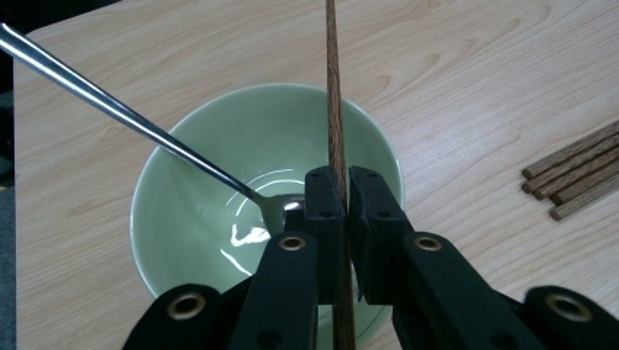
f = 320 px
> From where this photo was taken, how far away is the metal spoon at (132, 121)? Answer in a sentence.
Relative to the camera, the metal spoon at (132, 121) sits at a depth of 146 mm.
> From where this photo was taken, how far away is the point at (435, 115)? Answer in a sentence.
Relative to the camera, the point at (435, 115) sits at a depth of 235 mm.
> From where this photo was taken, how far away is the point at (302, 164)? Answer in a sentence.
Relative to the camera, the point at (302, 164) sits at a depth of 201 mm.
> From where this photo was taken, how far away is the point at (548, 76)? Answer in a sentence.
Relative to the camera, the point at (548, 76) sits at a depth of 244 mm.
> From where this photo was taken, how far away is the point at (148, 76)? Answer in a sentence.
Relative to the camera, the point at (148, 76) sits at a depth of 280 mm.
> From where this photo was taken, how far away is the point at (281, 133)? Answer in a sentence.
Relative to the camera, the point at (281, 133) sits at a depth of 187 mm.
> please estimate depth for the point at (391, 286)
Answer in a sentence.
From where the picture was taken, the point at (391, 286) is about 80 mm away.
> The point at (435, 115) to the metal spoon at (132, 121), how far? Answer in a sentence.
A string stretched from the point at (435, 115) to the metal spoon at (132, 121) would measure 198 mm.
